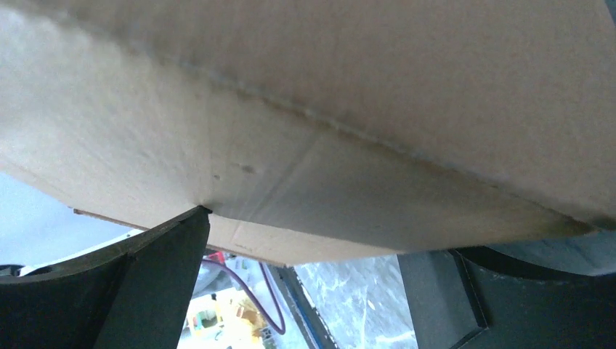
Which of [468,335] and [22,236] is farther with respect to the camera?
[22,236]

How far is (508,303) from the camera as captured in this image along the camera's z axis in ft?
0.202

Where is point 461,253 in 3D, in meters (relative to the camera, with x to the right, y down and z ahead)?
(0.041, 0.022, 0.086)

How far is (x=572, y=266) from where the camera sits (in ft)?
0.305

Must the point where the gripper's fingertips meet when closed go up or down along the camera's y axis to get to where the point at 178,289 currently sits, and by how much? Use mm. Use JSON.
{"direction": "down", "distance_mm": 24}

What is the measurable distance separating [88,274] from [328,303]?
10.99 inches

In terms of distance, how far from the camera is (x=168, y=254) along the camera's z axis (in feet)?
0.353

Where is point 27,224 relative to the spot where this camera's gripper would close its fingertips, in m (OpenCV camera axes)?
(-0.603, 0.090, 0.513)

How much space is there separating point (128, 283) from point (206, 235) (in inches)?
2.50

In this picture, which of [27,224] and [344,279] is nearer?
[344,279]

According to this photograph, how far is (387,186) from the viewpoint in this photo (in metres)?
0.065

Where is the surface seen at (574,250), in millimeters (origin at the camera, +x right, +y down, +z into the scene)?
(76, 23, 91)

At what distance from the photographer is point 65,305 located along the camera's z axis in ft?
0.207

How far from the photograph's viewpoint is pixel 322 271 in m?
0.306

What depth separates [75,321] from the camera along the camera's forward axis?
66 millimetres

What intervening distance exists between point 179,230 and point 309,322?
0.340 m

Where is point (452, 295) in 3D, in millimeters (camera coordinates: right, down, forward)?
(38, 33, 85)

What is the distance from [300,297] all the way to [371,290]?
22.4 cm

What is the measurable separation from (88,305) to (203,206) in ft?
0.227

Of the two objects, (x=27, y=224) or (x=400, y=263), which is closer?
(x=400, y=263)

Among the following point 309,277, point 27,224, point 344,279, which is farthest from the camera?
point 27,224

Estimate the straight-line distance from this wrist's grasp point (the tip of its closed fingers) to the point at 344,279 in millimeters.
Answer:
136

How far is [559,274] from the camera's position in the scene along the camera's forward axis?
6.6 cm

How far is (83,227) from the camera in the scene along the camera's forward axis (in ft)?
2.363

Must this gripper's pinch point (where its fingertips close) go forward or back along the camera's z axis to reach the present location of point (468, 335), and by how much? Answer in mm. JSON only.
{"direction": "back", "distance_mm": 72}

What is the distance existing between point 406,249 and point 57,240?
0.859 m

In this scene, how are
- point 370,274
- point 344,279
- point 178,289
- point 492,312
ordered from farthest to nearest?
point 344,279
point 370,274
point 178,289
point 492,312
